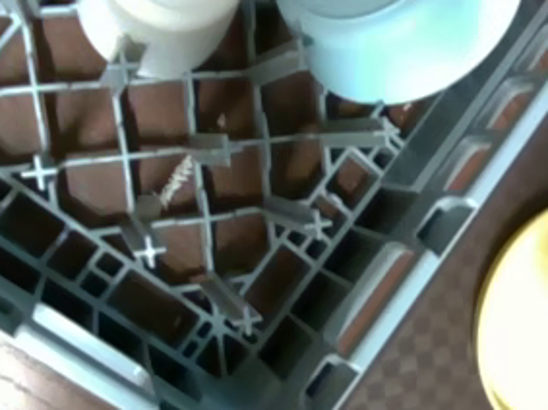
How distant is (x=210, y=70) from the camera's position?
345 millimetres

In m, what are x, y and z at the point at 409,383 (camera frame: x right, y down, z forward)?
(0.090, 0.118, 0.407)

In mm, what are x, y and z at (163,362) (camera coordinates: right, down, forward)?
(-60, 86, 342)

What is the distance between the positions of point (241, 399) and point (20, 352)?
12.0 centimetres

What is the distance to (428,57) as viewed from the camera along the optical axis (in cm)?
27.2

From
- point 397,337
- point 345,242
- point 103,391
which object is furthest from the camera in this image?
point 397,337

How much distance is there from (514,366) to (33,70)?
351mm

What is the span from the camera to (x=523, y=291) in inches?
16.60

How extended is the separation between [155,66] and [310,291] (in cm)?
15.5

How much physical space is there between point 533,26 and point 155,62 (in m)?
0.223

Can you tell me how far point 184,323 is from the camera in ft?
1.151

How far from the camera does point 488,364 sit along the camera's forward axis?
415 millimetres

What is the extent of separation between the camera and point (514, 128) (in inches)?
11.84

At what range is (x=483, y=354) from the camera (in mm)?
412

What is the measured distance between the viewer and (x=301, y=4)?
0.281 m

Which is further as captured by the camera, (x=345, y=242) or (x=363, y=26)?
(x=345, y=242)

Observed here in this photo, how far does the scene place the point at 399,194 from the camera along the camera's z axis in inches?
14.21

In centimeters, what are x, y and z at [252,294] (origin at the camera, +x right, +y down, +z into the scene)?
(-1.2, 5.2, 36.3)

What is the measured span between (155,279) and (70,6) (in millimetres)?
144

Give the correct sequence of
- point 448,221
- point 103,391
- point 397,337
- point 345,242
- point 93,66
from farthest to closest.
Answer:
point 397,337
point 345,242
point 93,66
point 448,221
point 103,391

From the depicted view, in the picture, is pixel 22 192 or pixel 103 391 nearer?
pixel 103 391

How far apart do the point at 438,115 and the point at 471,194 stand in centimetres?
9.1

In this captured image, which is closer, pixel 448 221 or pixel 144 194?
pixel 448 221
